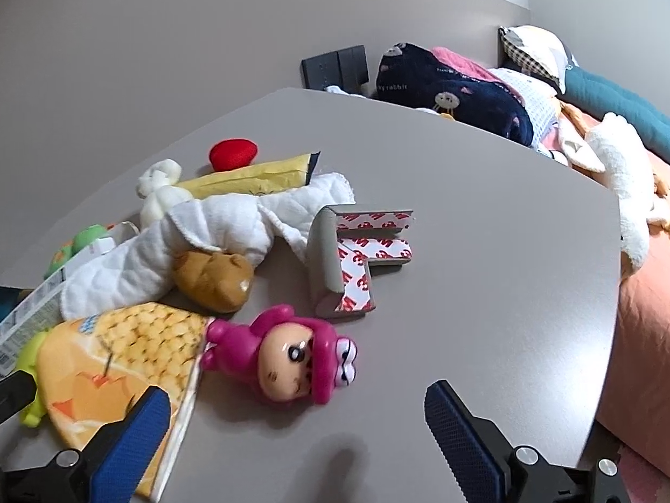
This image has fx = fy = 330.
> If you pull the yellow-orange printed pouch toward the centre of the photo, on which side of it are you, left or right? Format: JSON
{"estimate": "right"}
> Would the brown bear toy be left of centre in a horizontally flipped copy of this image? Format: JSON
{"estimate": "no"}
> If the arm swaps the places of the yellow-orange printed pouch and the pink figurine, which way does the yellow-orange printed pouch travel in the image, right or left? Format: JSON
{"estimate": "right"}
